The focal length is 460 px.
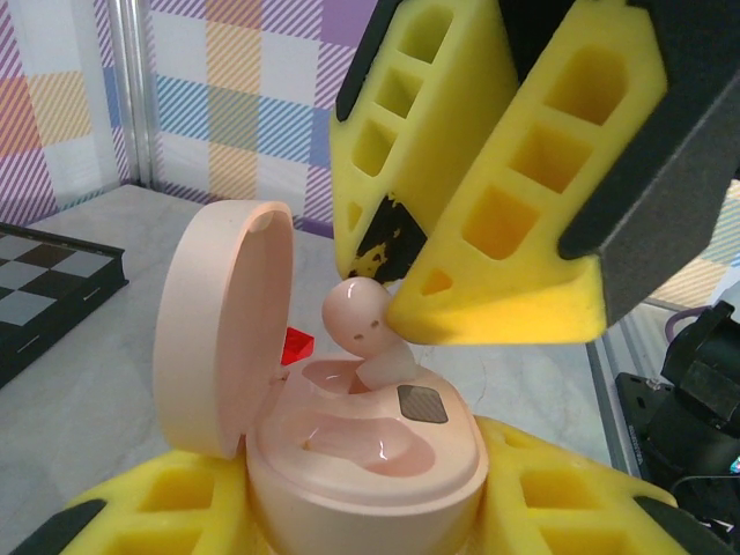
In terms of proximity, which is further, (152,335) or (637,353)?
(637,353)

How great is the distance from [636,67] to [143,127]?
813 mm

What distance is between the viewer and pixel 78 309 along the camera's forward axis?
0.429m

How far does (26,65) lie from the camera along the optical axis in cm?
55.6

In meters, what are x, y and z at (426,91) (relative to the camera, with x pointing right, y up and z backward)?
(0.012, 0.035, -0.084)

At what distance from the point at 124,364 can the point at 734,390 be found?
48.2cm

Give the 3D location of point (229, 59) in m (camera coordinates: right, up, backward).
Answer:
(-0.199, 0.326, -0.669)

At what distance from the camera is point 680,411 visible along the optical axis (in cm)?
36.6

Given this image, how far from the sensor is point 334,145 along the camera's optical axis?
0.099 metres

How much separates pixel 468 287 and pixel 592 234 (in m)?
0.020

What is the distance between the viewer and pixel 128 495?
0.197 ft

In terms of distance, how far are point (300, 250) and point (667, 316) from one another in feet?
1.693

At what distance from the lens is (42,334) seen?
0.390 m

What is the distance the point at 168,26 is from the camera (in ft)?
2.194

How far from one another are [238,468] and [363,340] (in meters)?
0.032

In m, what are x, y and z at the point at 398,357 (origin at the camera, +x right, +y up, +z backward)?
(0.007, -0.016, -0.090)

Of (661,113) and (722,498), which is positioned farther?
(722,498)

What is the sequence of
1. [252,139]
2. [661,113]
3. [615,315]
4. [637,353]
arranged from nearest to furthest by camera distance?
[661,113], [615,315], [637,353], [252,139]

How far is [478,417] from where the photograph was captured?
3.25 inches

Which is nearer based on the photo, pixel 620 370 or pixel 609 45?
pixel 609 45

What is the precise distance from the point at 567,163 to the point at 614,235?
0.050ft

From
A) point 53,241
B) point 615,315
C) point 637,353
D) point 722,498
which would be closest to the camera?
point 615,315

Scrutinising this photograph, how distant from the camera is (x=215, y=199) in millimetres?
790
